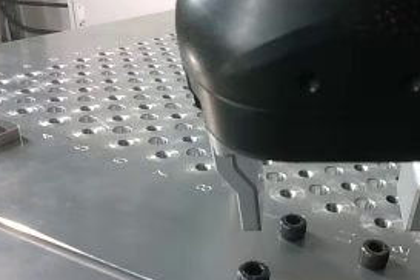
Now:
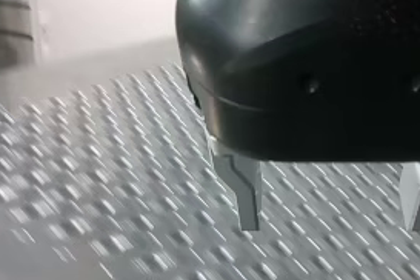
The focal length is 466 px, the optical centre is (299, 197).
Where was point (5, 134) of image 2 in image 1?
[30, 86]
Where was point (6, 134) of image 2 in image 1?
[31, 86]
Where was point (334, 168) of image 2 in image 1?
hidden
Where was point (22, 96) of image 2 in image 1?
[47, 55]
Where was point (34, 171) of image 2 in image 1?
[58, 114]
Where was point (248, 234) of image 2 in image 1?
hidden
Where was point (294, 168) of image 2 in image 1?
hidden
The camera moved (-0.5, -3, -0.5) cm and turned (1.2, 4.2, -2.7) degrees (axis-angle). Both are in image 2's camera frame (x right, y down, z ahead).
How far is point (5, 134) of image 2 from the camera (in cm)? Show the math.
Match in image 1: (30, 86)
Lens distortion: small
Corrected for the turn = (30, 86) rotated by (-1.2, -4.2, 2.7) degrees = (-10, 78)
Disparity in y = 78 − 134 = -56 px
Pixels from centre = 78 − 197 = -119 px
Depth = (focal length × move down − pixels from centre × move ahead) / disparity = (466 × (-3) − (-119) × (-0.5)) / (-56) = (-1398 − 59.5) / (-56) = -1457.5 / (-56) = 26.0 cm
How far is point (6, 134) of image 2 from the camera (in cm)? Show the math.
Match in image 1: (31, 86)
Lens distortion: small
Corrected for the turn = (31, 86) rotated by (-1.2, -4.2, 2.7) degrees = (-9, 78)
Disparity in y = 78 − 134 = -56 px
Pixels from centre = 78 − 197 = -119 px
Depth = (focal length × move down − pixels from centre × move ahead) / disparity = (466 × (-3) − (-119) × (-0.5)) / (-56) = (-1398 − 59.5) / (-56) = -1457.5 / (-56) = 26.0 cm
